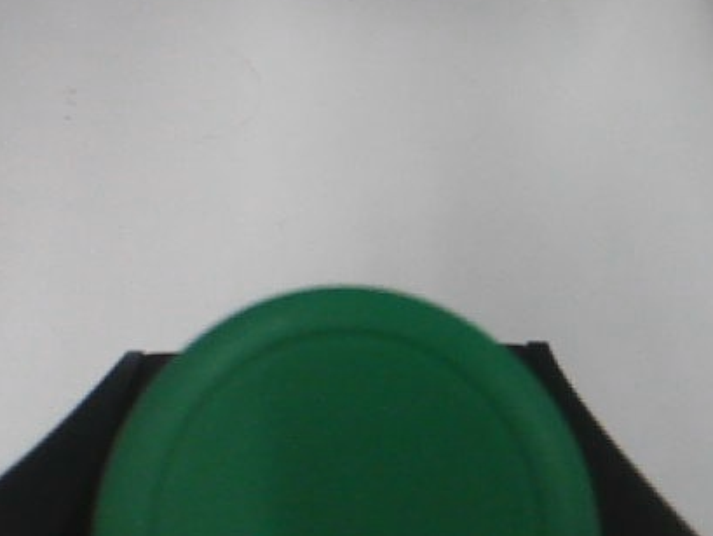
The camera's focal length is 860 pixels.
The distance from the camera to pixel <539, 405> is 9 cm.
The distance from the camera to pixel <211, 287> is 28 cm.
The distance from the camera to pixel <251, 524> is 8 cm.
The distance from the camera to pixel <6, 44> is 33 cm.
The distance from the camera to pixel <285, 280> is 29 cm.
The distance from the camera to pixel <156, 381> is 9 cm.
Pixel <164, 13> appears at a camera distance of 35 cm.
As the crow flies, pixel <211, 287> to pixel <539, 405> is 21 cm.
